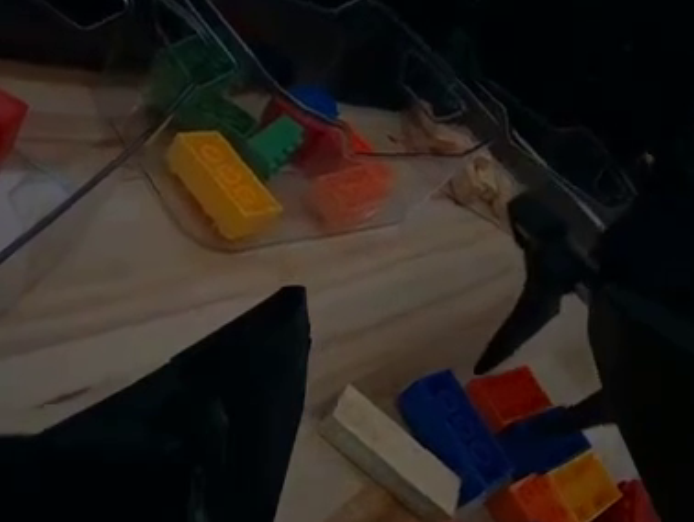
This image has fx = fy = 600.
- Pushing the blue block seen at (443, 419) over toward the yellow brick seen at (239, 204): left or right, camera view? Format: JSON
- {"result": "left"}
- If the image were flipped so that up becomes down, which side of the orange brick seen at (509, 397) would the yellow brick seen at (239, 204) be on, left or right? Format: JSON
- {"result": "left"}
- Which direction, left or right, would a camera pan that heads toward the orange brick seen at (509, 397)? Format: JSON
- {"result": "right"}
